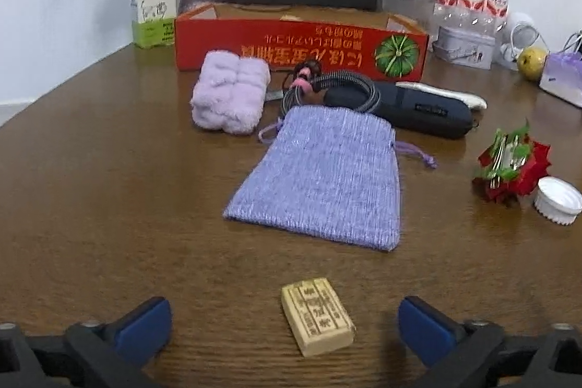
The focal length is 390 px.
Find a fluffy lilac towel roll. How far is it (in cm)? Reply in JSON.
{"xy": [228, 96], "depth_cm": 29.7}
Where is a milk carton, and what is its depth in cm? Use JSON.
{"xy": [152, 9], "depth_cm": 59.7}
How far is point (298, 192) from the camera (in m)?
0.238
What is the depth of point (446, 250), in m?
0.204
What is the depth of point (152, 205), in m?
0.229
